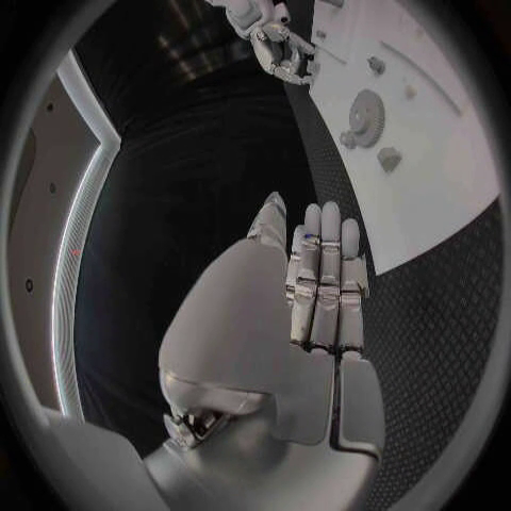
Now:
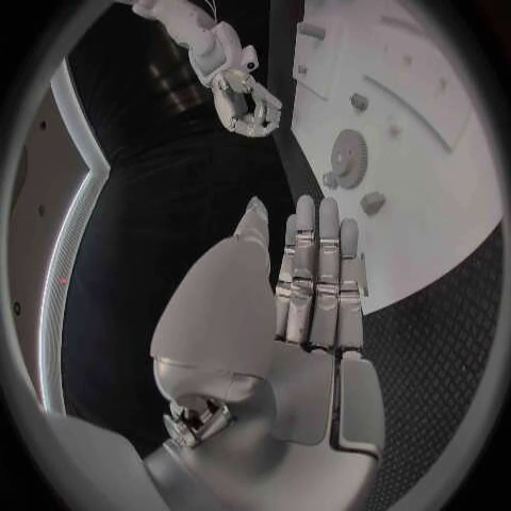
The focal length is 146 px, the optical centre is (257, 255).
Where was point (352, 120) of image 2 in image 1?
[370, 82]
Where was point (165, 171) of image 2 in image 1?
[177, 139]
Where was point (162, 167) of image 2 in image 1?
[173, 135]
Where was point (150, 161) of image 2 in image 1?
[161, 130]
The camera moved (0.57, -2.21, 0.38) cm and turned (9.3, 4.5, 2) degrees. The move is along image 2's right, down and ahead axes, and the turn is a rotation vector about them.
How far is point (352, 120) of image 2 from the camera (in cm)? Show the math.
In image 1: (370, 82)
Lens distortion: too large to triangulate
Depth by eye ≈ 12.4 cm
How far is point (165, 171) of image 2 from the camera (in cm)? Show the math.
In image 1: (177, 139)
Lens distortion: too large to triangulate
Depth by eye ≈ 100.6 cm
